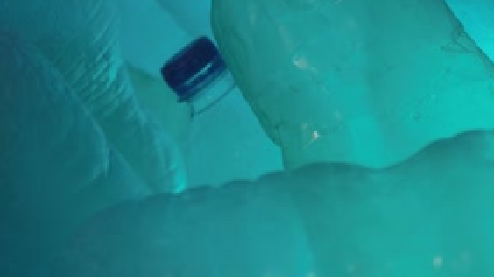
Q: How much does the blue bottle cap seen at (193, 67) measure along its longest side? A rough figure will do. Spell it out.
A: Three centimetres
